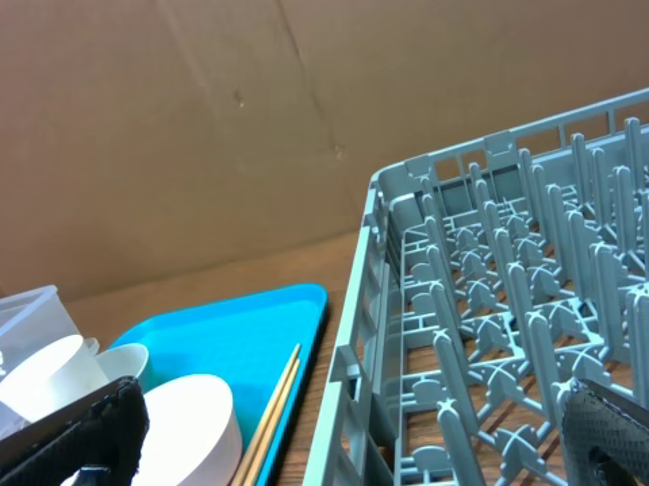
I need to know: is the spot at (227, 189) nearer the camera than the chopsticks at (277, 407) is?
no

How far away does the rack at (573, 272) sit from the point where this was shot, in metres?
about 0.323 m

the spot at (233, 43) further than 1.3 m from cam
no

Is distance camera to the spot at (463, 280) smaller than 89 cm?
yes

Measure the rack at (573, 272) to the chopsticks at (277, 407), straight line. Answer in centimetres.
about 26.2 cm

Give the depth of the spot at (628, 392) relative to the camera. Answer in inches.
about 9.9 in

